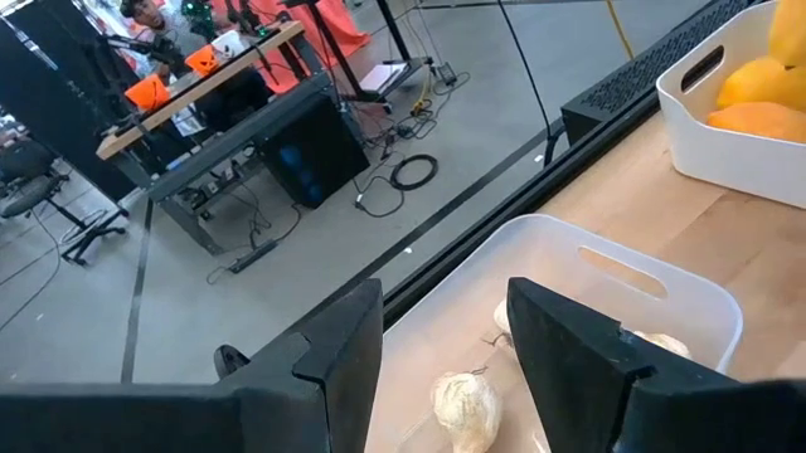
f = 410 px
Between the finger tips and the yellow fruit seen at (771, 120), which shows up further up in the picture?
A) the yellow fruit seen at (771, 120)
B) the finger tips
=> A) the yellow fruit seen at (771, 120)
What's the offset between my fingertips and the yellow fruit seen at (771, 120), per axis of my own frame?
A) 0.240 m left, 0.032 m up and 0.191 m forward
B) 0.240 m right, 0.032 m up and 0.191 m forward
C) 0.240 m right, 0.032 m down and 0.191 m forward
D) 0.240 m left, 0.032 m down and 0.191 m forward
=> B) 0.240 m right, 0.032 m up and 0.191 m forward
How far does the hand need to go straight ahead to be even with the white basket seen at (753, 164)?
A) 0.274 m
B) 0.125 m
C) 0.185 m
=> C) 0.185 m
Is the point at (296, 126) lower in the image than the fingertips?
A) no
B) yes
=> A) no
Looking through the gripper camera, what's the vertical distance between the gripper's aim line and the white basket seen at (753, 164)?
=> 0.003 m up
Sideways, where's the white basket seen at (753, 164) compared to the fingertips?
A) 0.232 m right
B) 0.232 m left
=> A) 0.232 m right
